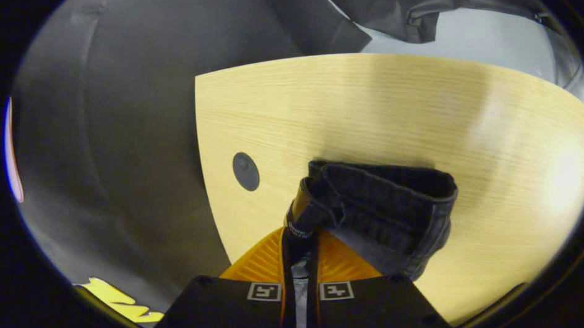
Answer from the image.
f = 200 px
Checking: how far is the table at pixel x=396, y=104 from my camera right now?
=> The table at pixel x=396, y=104 sits 122 mm from the camera.
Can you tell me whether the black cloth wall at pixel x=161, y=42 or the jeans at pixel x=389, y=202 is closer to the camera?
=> The black cloth wall at pixel x=161, y=42 and the jeans at pixel x=389, y=202 differ in depth, and the closer of them is the jeans.
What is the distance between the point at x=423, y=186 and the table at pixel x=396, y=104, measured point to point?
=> distance from the point at x=423, y=186 to the table at pixel x=396, y=104 is roughly 69 mm
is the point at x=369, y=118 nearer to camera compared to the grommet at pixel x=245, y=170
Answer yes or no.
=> yes
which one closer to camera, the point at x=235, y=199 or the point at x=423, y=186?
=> Of the point at x=235, y=199 and the point at x=423, y=186, nearest the camera position is the point at x=423, y=186.
